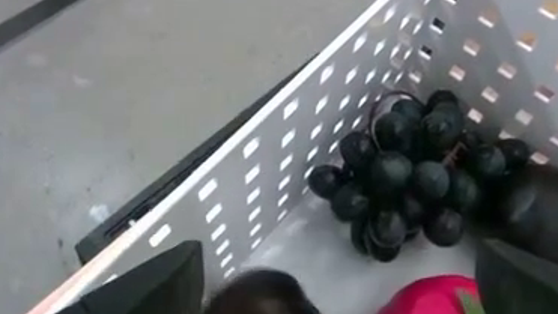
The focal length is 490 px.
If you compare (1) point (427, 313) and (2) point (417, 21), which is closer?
(1) point (427, 313)

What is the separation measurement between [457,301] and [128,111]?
47.52 inches

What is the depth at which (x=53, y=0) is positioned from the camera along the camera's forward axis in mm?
1468

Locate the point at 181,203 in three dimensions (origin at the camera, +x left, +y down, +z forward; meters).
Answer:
(0.029, 0.014, 0.144)

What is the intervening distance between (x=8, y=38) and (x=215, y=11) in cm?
58.4

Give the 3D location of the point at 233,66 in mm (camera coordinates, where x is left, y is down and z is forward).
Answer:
(123, -248, 1363)

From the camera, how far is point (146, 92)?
1.320m

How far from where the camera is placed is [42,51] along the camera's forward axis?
1.379 m

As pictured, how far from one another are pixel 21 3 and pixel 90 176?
632 mm

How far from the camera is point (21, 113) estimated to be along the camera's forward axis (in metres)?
1.285

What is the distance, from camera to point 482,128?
259mm

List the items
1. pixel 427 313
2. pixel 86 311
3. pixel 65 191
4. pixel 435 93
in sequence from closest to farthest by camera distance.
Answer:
pixel 86 311, pixel 427 313, pixel 435 93, pixel 65 191

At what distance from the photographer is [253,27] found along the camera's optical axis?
1431 mm

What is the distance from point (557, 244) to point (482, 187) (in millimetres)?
41

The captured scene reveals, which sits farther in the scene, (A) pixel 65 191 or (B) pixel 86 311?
(A) pixel 65 191

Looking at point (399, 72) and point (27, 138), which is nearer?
point (399, 72)

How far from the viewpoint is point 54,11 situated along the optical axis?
145.0 cm

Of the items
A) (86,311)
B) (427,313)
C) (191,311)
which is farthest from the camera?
(427,313)

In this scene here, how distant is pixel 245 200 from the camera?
0.189m

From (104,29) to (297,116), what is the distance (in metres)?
1.386

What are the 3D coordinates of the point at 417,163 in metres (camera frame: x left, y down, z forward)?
(-0.063, 0.003, 0.218)

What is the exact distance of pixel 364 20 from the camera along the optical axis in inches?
6.87

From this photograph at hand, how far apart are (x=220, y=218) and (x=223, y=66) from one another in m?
1.220
